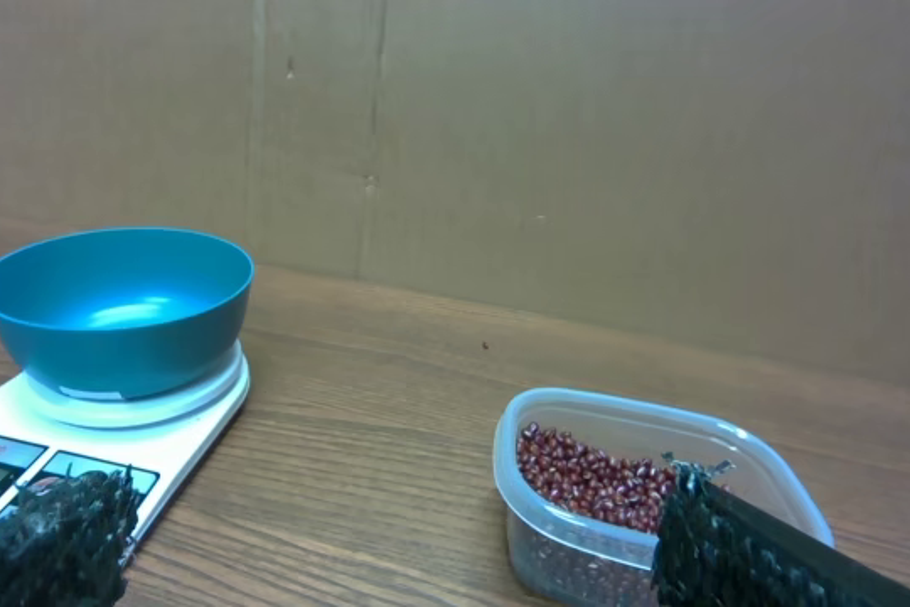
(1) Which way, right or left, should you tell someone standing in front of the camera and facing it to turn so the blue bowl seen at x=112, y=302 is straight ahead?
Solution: right
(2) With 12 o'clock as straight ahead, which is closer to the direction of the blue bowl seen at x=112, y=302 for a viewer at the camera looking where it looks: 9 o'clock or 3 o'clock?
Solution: 9 o'clock
